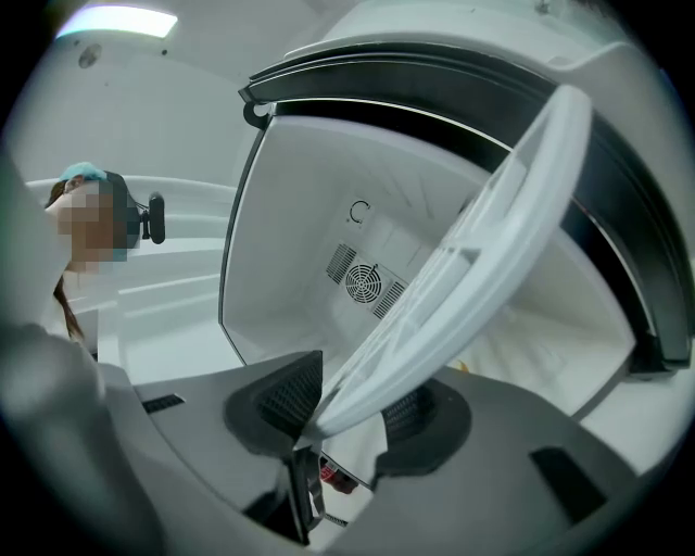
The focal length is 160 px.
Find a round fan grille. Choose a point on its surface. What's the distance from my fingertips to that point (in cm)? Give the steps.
Where the fingertips would meet: pixel (339, 352), depth: about 10.7 cm
Round fan grille: pixel (363, 280), depth: about 34.1 cm
Forward = object depth - fingertip depth = 34.1 - 10.7 = 23.4 cm
Right of the fingertips: about 3.7 cm
Down from the fingertips: about -4.2 cm
Total distance = sqrt(forward^2 + right^2 + down^2) = sqrt(23.4^2 + 3.7^2 + (-4.2)^2) = 24.1 cm
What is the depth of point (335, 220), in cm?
35.3
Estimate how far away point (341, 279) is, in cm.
36.9
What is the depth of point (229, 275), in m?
0.24
